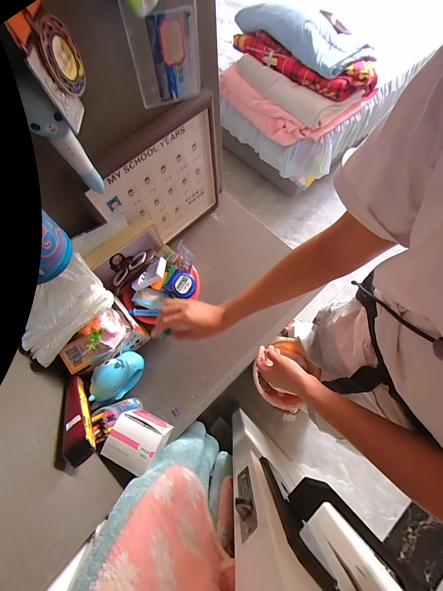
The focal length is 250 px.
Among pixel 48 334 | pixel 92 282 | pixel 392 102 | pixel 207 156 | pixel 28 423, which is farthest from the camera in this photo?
pixel 392 102

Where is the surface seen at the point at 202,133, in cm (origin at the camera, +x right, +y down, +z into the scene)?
(-3.7, -32.1, 48.9)

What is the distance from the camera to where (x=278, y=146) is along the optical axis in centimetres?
112.3

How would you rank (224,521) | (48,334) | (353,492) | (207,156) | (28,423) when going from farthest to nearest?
(353,492) > (207,156) > (48,334) > (224,521) > (28,423)

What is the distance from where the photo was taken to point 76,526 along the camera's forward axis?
273 mm

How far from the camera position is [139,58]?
0.29 metres

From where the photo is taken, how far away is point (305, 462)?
1026 millimetres

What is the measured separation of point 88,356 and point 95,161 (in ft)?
1.12

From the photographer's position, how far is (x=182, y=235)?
666 mm

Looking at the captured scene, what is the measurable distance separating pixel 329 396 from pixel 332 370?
0.21 meters

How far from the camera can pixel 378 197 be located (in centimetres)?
24.3

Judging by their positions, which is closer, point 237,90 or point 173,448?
point 173,448

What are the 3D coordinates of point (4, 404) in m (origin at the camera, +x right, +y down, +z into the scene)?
(-0.282, 0.141, 0.320)

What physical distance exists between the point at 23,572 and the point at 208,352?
1.329 feet

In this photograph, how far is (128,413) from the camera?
0.41 meters

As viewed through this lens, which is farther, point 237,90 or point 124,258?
point 237,90

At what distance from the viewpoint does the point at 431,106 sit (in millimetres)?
168

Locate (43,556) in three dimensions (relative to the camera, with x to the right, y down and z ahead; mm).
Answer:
(-164, 240, 227)

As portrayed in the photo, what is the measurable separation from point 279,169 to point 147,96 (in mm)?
992

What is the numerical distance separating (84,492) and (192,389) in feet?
0.89

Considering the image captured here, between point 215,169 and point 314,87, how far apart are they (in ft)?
2.28

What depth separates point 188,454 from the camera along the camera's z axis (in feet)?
1.48
